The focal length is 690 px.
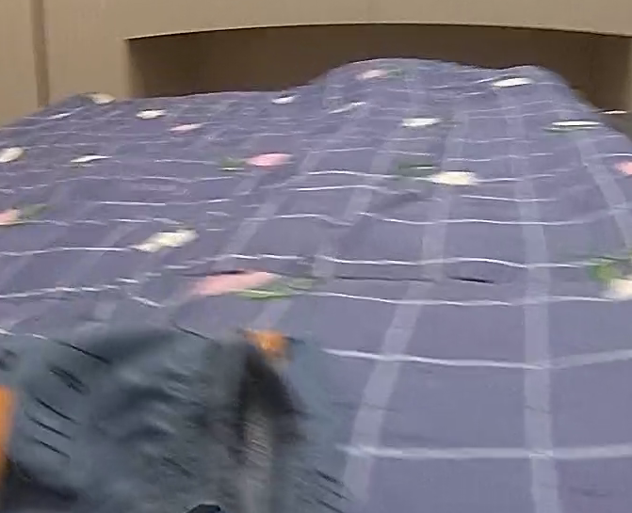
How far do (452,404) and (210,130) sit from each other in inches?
31.05

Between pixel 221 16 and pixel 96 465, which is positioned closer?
pixel 96 465

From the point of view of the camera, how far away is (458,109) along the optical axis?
917mm

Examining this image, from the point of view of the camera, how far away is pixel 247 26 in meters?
1.800

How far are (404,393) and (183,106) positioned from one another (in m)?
1.054

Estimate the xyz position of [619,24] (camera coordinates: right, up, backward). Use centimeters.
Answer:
(75.0, 62.2, -161.5)

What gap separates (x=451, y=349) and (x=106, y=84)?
1.811 metres

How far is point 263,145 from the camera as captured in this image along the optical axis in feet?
2.783

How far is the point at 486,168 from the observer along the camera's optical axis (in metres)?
0.648

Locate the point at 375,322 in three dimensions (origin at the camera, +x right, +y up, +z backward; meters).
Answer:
(0.030, -0.033, -0.353)

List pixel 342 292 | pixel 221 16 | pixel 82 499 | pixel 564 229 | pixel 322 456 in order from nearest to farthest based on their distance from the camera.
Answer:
pixel 82 499 < pixel 322 456 < pixel 342 292 < pixel 564 229 < pixel 221 16

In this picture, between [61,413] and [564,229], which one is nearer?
[61,413]

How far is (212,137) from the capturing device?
0.942 m

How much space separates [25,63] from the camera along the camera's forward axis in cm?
193.4

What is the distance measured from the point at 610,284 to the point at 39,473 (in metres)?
0.321

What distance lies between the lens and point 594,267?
41.0 cm

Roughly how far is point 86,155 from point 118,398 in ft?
2.421

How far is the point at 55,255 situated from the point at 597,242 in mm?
411

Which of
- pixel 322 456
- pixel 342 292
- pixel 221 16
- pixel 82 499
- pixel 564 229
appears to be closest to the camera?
pixel 82 499

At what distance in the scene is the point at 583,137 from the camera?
0.679 m

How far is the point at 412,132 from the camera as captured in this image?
79.6cm

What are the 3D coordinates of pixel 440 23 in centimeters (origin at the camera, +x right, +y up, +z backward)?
(31.3, 63.9, -180.2)

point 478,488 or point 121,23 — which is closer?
point 478,488
